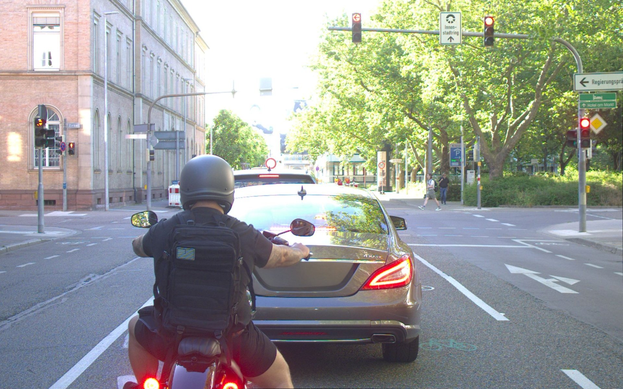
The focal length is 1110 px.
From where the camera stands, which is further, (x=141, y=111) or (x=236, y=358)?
(x=141, y=111)

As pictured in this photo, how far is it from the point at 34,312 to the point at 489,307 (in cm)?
530

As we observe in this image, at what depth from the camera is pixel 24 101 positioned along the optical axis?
159 ft

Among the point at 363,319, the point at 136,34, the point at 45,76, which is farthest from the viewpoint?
the point at 136,34

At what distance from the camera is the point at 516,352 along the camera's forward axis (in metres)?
9.69

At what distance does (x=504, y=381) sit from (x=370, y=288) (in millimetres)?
1334

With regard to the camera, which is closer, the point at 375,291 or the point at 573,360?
the point at 375,291

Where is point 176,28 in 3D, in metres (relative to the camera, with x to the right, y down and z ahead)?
(-8.73, -10.60, 73.02)

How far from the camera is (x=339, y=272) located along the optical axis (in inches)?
314

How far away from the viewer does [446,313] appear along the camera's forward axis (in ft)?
40.3

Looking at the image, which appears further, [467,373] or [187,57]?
[187,57]

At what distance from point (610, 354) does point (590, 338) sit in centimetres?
83

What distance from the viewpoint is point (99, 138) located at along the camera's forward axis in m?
48.3

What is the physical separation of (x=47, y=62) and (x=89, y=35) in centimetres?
225

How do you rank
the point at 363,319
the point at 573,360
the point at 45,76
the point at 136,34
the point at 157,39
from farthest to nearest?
the point at 157,39 → the point at 136,34 → the point at 45,76 → the point at 573,360 → the point at 363,319

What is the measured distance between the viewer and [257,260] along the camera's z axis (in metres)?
5.05

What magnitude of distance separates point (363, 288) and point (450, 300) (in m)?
5.99

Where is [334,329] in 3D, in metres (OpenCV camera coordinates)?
(0.18, 0.97, 7.84)

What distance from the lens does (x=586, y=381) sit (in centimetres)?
838

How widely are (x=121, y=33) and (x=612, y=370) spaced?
47.3m

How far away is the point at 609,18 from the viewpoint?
49719 millimetres

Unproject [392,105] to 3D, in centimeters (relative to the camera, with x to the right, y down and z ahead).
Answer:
(542, -556, 7288)

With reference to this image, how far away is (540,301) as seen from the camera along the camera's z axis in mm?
13721
